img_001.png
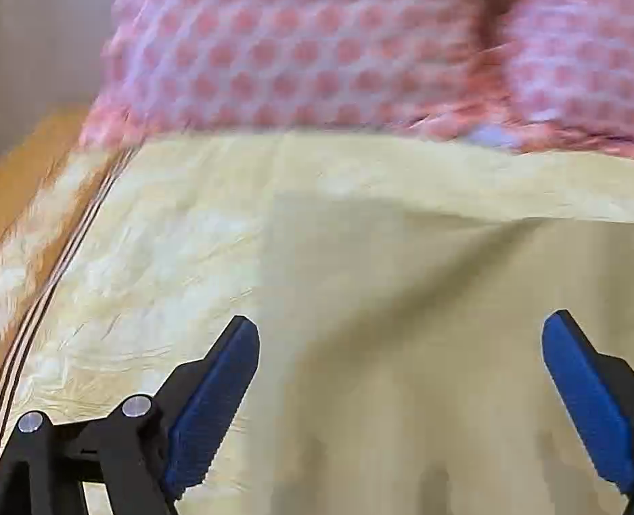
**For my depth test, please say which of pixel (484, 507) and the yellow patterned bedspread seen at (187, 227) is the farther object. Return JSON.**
{"value": "yellow patterned bedspread seen at (187, 227)"}

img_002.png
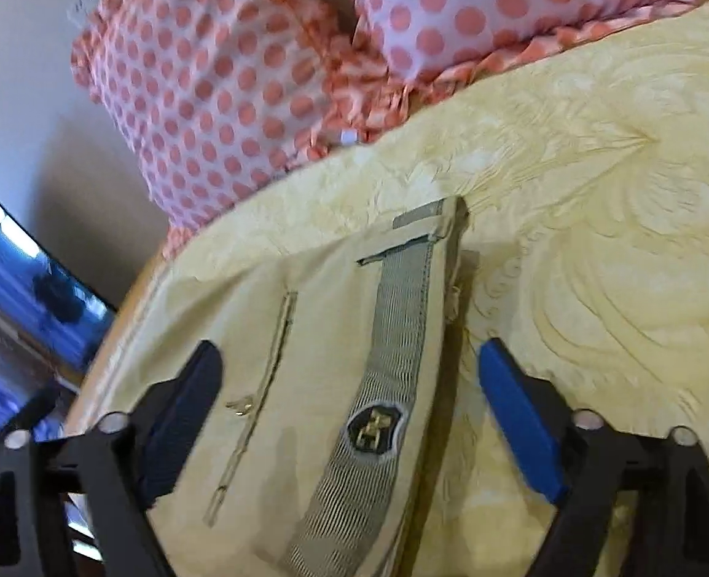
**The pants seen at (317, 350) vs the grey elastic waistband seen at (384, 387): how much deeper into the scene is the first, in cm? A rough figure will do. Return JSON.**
{"value_cm": 4}

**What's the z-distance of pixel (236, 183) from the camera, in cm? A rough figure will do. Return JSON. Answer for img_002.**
{"value_cm": 49}

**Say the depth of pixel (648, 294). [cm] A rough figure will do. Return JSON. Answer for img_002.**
{"value_cm": 10}

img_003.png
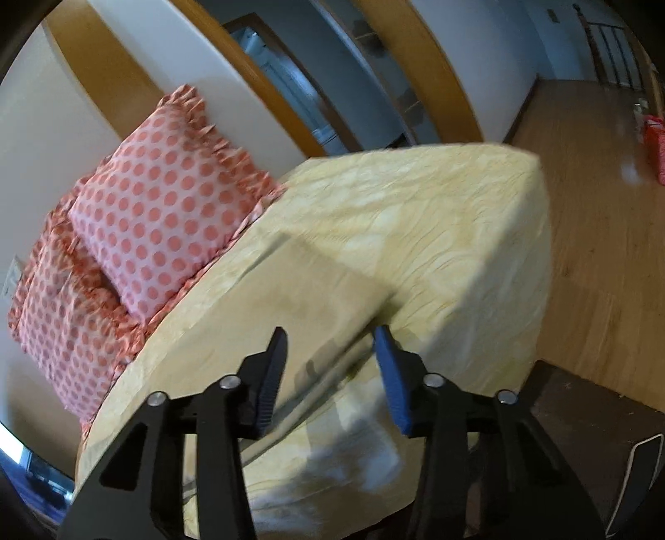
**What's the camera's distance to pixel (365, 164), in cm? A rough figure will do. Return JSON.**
{"value_cm": 31}

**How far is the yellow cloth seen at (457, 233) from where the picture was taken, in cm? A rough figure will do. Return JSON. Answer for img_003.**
{"value_cm": 14}

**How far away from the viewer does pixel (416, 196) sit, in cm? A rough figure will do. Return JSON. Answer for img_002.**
{"value_cm": 23}

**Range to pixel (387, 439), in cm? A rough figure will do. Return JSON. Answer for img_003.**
{"value_cm": 10}

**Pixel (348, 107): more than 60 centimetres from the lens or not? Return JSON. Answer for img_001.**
{"value": false}

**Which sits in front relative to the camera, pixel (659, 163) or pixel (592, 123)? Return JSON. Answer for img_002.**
{"value": "pixel (659, 163)"}

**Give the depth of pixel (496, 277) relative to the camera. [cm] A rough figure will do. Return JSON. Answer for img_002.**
{"value_cm": 16}

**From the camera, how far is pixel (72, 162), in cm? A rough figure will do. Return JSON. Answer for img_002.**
{"value_cm": 73}

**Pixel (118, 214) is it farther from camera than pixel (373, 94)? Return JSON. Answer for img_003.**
{"value": false}

